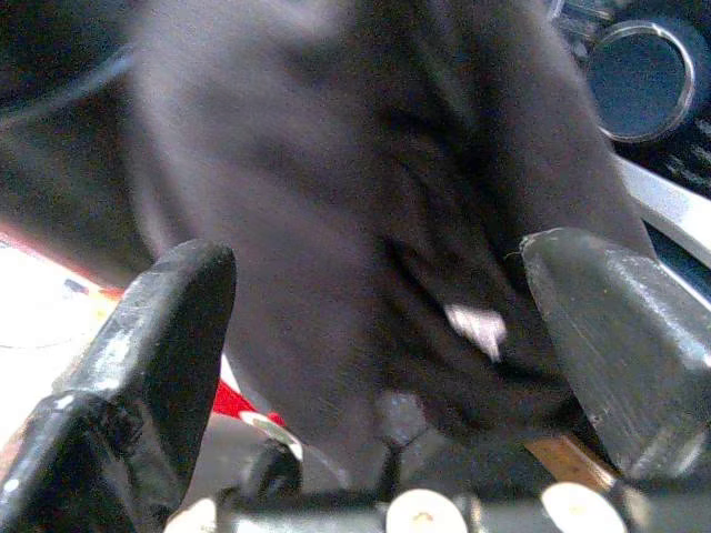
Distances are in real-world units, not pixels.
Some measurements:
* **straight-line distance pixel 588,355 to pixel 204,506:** 66mm
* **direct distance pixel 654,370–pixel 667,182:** 146mm
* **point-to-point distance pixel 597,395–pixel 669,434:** 16mm
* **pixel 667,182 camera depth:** 175mm
